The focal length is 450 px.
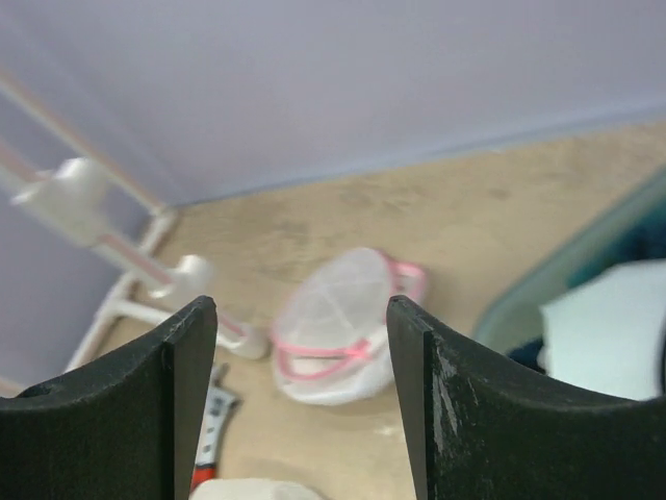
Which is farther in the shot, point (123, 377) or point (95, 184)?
point (95, 184)

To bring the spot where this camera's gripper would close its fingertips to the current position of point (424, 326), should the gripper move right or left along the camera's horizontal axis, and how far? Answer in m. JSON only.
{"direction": "right", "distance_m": 0.033}

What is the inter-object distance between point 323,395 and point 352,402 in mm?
43

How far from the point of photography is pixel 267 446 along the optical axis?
0.485 metres

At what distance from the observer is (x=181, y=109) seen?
70.0cm

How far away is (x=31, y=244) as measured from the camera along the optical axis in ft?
2.530

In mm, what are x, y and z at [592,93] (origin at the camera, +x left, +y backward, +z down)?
(-284, -511, -171)

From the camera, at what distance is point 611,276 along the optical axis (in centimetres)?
34.3

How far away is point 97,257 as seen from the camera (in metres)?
0.873

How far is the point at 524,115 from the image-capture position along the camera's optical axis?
0.555 meters

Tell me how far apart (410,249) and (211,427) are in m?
0.316

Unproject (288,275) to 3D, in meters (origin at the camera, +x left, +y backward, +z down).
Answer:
(0.062, -0.621, 0.035)

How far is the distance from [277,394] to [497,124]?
424mm

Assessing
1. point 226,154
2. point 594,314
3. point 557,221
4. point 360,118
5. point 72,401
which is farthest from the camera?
point 226,154

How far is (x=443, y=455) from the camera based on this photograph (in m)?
0.091

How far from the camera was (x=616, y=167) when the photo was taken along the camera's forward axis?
47.2 centimetres

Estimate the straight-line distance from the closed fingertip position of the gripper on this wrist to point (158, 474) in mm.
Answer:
71

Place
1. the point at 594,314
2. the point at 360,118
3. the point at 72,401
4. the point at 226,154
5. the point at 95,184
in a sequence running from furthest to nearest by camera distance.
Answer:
the point at 226,154 > the point at 360,118 > the point at 95,184 > the point at 594,314 > the point at 72,401

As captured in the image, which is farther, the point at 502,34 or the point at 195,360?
the point at 502,34

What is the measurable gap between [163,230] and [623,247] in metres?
0.724

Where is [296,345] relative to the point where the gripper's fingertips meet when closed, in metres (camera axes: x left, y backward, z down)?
(0.029, -0.330, 0.084)

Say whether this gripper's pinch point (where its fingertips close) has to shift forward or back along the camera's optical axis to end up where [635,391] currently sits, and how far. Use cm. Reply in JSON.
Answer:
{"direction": "forward", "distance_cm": 12.9}

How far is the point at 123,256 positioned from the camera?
0.397 m

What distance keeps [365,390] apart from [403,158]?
35.0 cm

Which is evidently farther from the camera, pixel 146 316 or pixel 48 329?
pixel 48 329

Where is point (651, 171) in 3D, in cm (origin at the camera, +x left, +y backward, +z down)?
(-30.6, -45.1, -7.5)

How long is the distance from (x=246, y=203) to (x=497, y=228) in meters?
0.433
